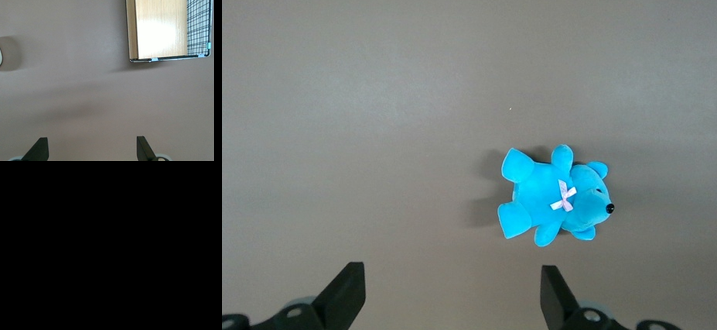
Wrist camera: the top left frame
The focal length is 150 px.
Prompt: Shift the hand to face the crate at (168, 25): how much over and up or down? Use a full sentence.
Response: Depth aside, aligning with the crate at (168, 25) needs a move of 8.2 in to the right and 7.7 in up.

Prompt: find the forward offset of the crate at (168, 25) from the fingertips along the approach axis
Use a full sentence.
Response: Only counting the approach direction, the crate at (168, 25) is forward of the fingertip plane by 13.3 in.

